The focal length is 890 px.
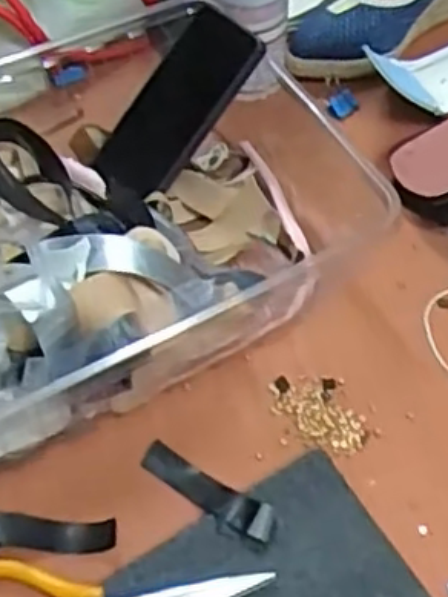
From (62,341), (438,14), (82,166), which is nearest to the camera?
(62,341)

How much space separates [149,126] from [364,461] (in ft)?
0.925

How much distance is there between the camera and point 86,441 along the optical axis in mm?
566

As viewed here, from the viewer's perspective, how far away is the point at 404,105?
28.30 inches

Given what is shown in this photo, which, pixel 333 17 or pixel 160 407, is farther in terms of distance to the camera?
pixel 333 17

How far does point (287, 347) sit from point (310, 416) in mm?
51

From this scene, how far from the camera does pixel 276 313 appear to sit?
0.609 metres

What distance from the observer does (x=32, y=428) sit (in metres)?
0.518

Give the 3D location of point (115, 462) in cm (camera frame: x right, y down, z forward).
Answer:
(-6.6, 9.9, 55.9)

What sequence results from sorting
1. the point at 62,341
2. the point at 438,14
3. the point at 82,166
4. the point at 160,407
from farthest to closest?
the point at 438,14 > the point at 82,166 > the point at 160,407 > the point at 62,341

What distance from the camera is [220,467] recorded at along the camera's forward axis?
55.6 centimetres

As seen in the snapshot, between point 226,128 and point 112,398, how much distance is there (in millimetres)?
262

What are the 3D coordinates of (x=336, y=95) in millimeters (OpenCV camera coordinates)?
(93, -167, 724)

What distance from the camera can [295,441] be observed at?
1.856 ft

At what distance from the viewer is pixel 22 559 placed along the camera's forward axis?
519mm

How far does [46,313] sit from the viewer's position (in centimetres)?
48.3

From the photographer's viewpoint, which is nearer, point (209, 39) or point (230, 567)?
point (230, 567)

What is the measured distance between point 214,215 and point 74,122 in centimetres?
15.0

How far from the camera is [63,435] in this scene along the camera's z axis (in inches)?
22.15

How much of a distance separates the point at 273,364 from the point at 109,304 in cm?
13.6

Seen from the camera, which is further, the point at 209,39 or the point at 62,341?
the point at 209,39

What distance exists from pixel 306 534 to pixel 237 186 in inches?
9.68

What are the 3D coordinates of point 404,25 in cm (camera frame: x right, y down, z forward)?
(14.8, -22.4, 71.1)
